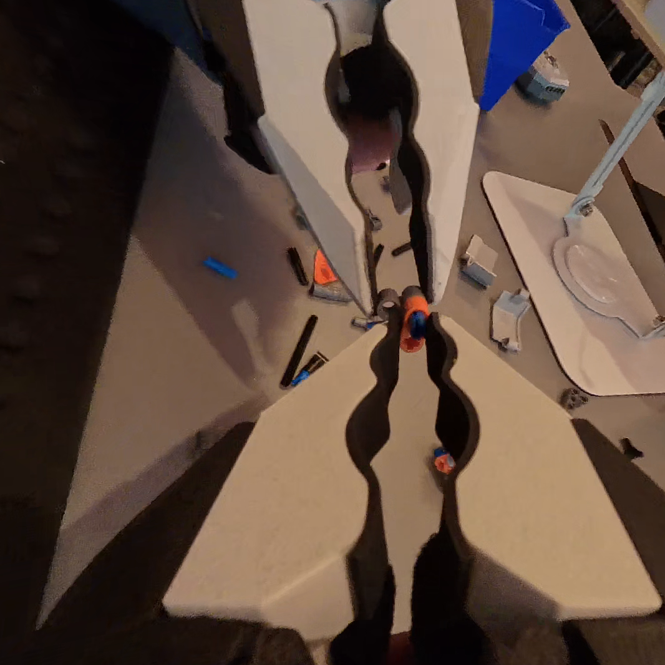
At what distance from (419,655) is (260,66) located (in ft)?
0.71

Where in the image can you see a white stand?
(617,163)

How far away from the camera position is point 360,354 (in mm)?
114

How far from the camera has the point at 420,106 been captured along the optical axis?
0.516 feet

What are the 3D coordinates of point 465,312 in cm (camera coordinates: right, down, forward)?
(9.4, -1.3, 33.5)

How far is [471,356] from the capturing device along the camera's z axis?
0.360 feet

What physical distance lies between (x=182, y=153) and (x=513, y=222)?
0.846 feet

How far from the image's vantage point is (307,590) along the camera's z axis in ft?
0.21

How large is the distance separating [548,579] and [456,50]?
15.9 centimetres

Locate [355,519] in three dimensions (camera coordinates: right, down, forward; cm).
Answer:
(0.4, 2.8, 7.3)

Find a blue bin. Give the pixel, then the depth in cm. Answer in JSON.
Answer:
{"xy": [516, 12], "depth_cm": 41.7}

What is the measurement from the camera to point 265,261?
293 mm

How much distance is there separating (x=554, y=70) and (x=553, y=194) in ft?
0.64

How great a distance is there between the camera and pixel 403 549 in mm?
226

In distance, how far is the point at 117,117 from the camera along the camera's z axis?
0.929ft

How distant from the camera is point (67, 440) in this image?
19.4 centimetres
